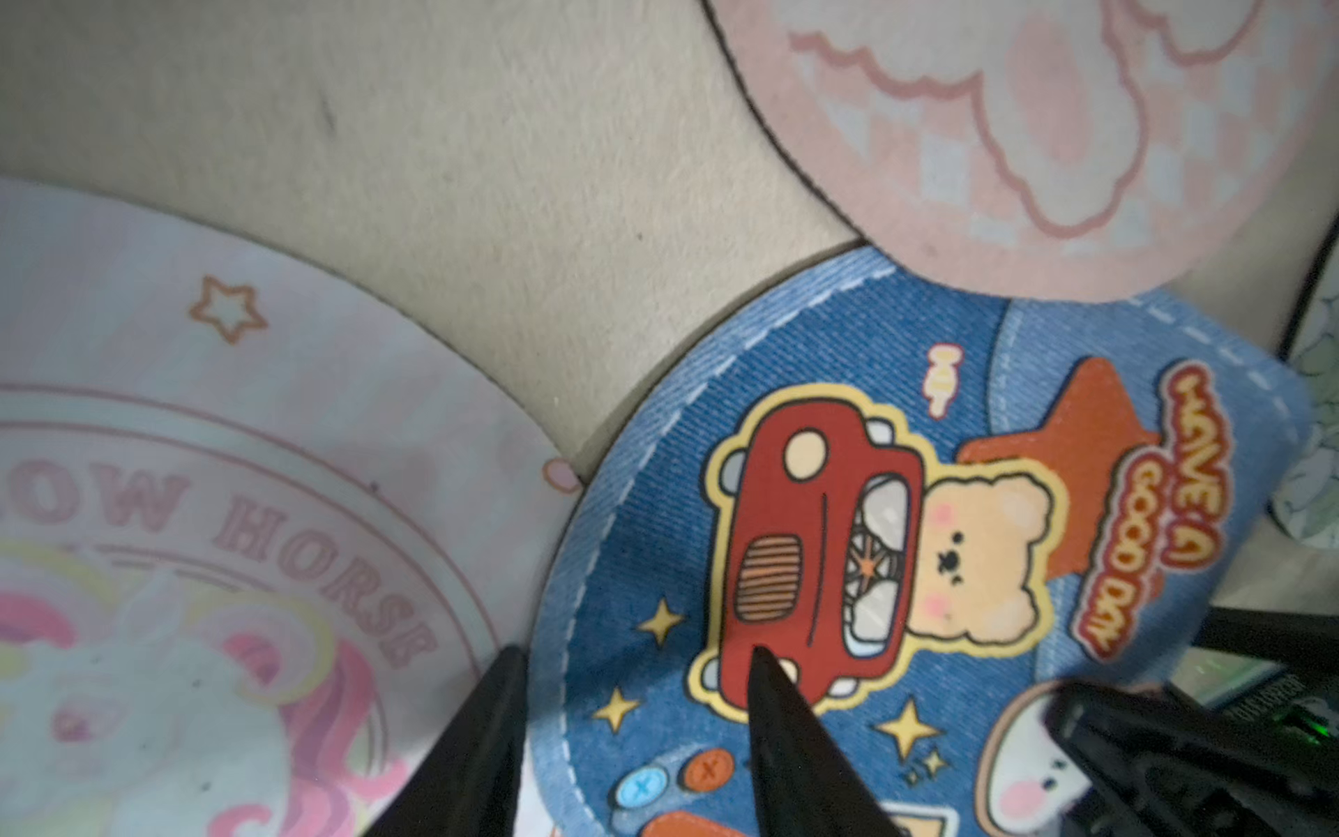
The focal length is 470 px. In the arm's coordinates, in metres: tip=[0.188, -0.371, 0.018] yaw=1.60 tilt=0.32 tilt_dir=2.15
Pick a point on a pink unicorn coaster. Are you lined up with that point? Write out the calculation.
Pink unicorn coaster: pixel (217, 543)
Where the gripper would land: (654, 660)
Offset right in the image ≈ -0.068 m
Offset up in the image ≈ 0.038 m
Image right, in the arm's axes = (cos(yaw), sin(yaw)) = (cos(1.60), sin(1.60)) = (-0.029, 1.000)
Image up, in the arm's axes = (-sin(yaw), cos(yaw)) = (-1.000, -0.029)
Move = offset right * image right + offset up * image up = -0.068 * (-0.029, 1.000) + 0.038 * (-1.000, -0.029) = (-0.036, -0.069) m
Target = tip + move = (0.188, -0.371) + (-0.036, -0.069) = (0.152, -0.440) m
Distance to move = sqrt((-0.036)^2 + (-0.069)^2) = 0.078 m
Lined up (within 0.02 m)? 0.078 >= 0.02, so no
